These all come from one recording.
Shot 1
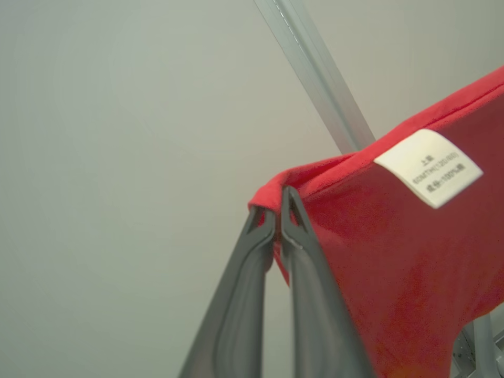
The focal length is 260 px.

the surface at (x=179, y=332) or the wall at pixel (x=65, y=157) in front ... the wall at pixel (x=65, y=157)
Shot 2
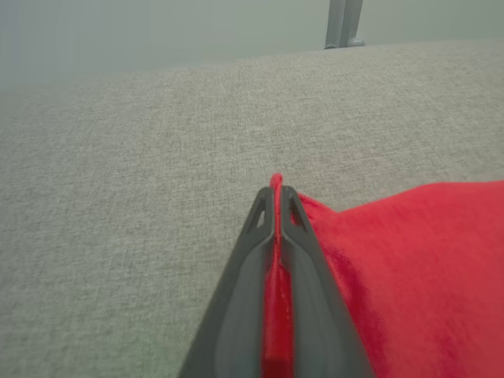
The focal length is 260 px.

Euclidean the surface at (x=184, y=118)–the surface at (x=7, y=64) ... 489 millimeters
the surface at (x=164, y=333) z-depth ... 86 millimeters
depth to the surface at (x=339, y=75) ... 171 millimeters
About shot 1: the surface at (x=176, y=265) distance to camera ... 374 millimeters
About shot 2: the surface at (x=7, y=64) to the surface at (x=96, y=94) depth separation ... 243 millimeters
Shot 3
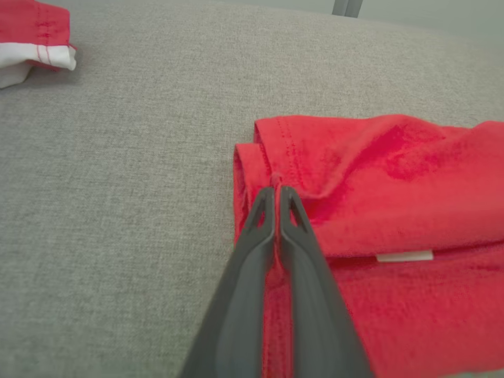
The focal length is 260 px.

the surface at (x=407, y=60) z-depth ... 222 millimeters
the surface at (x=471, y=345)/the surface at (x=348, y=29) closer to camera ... the surface at (x=471, y=345)
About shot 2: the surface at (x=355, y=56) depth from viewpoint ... 185 millimeters
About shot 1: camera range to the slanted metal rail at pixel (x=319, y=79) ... 365 millimeters
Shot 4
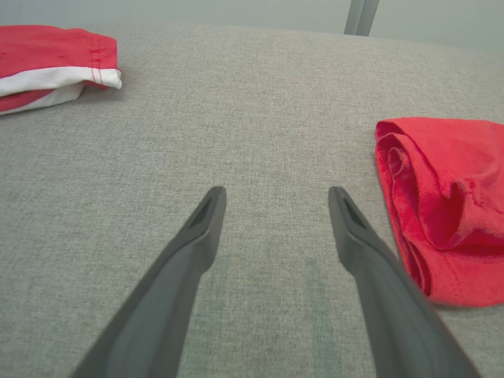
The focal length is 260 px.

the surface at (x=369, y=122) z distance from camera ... 193 millimeters
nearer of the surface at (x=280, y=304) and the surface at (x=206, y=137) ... the surface at (x=280, y=304)
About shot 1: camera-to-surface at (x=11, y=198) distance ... 317 millimeters
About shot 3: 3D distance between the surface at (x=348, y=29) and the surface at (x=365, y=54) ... 54 millimeters
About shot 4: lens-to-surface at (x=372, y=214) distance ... 147 millimeters
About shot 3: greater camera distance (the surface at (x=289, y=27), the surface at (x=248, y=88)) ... the surface at (x=289, y=27)
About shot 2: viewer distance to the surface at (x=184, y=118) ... 155 millimeters
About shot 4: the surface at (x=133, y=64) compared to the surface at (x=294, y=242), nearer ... the surface at (x=294, y=242)
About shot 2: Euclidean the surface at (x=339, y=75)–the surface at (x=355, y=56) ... 31 millimeters
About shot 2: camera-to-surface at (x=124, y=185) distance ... 127 millimeters
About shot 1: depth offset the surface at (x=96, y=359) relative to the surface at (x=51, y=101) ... 52 millimeters
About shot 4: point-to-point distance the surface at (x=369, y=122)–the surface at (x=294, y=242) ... 119 millimeters
